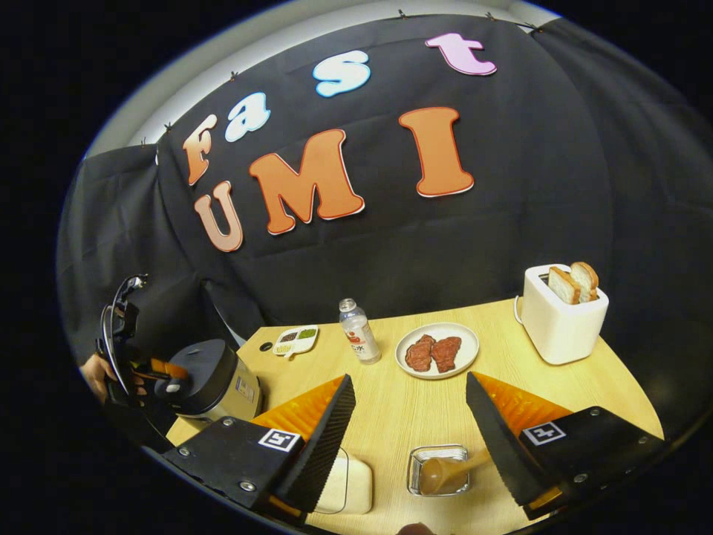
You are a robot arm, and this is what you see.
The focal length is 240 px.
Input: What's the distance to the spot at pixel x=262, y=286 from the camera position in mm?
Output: 960 millimeters
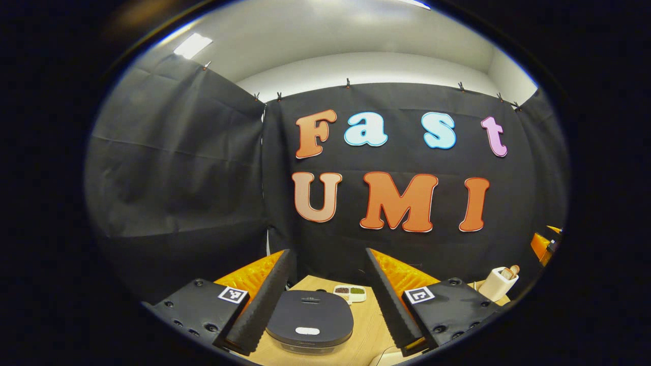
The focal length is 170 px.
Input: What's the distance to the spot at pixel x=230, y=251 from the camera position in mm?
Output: 743 millimeters
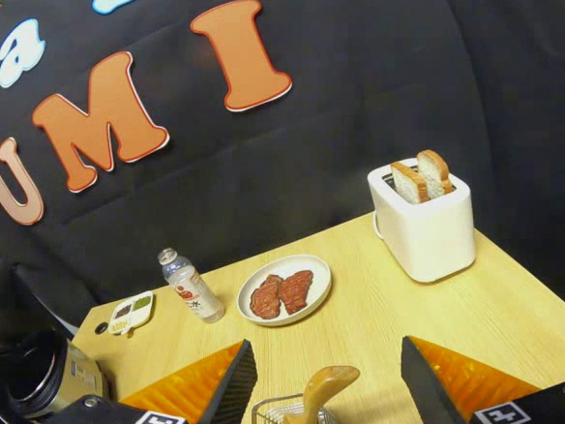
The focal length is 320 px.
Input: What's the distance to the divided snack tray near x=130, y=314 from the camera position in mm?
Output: 771 millimeters
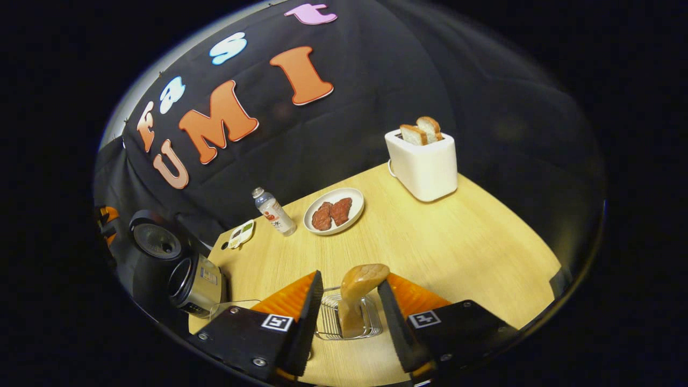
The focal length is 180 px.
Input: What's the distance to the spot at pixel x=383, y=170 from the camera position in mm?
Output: 645 millimeters
